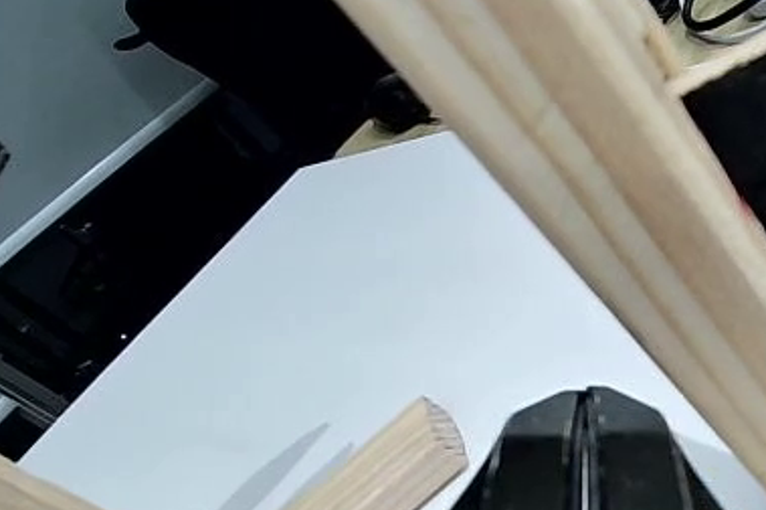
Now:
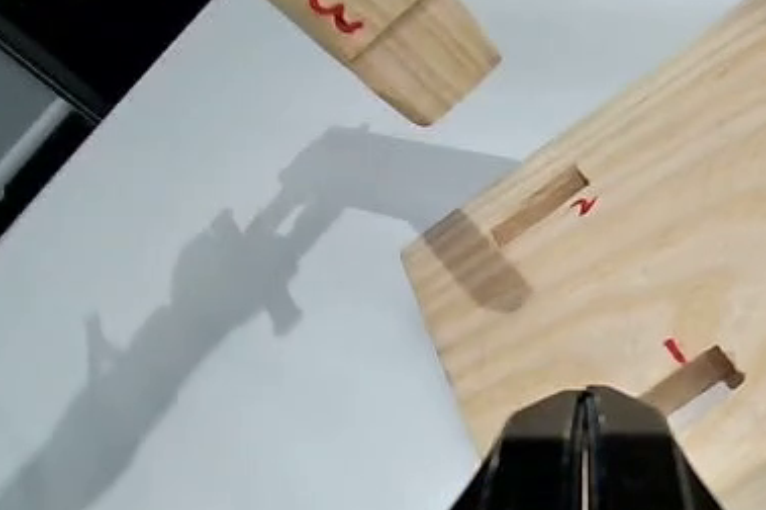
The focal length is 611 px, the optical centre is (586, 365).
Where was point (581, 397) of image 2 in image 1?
on the gripper
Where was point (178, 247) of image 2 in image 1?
out of view
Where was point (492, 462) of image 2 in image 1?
on the gripper
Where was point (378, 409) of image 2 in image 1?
out of view
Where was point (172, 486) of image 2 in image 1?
out of view
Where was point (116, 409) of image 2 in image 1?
out of view
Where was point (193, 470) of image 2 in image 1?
out of view
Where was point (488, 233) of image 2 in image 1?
out of view
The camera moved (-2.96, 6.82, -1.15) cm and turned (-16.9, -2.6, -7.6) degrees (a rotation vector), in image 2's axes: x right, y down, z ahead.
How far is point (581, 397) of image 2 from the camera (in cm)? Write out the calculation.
Match in image 1: it moves with the camera, so can't triangulate
Depth ≈ 9.3 cm
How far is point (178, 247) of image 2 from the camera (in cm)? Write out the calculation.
Match in image 1: out of view, so can't triangulate
Depth ≈ 35.7 cm
